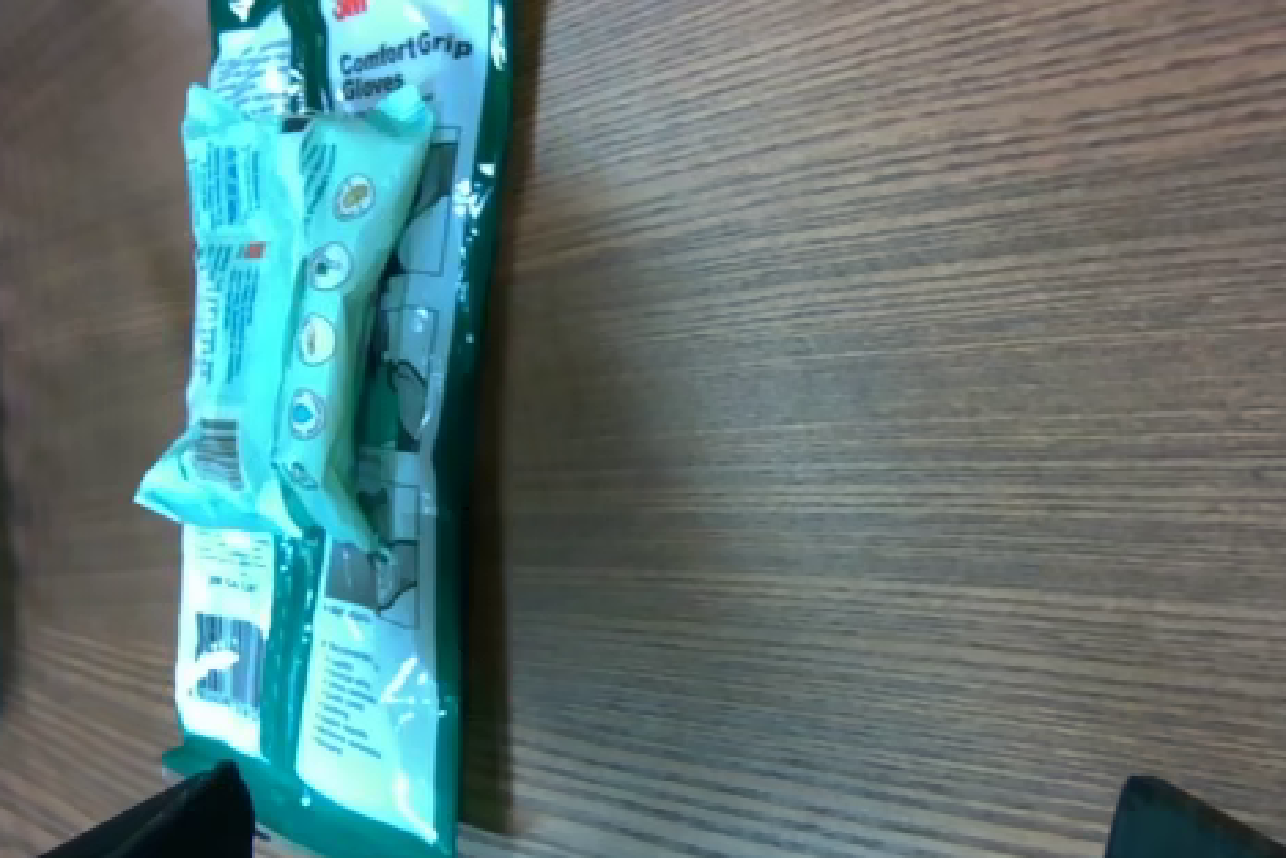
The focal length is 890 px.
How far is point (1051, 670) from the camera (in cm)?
17.0
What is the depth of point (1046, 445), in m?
0.17
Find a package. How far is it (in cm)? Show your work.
Position in the image: (300, 182)
Edges: (253, 526), (309, 116)
Size in pixels = sqrt((309 - 253)^2 + (526 - 116)^2) = 414 px
Physical size: about 11.4 cm
Depth = focal length * physical size / size in pixels = 890 * 11.4 / 414 = 24.5 cm
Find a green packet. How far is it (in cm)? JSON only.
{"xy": [319, 631], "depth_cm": 27.2}
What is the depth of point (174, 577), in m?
0.34
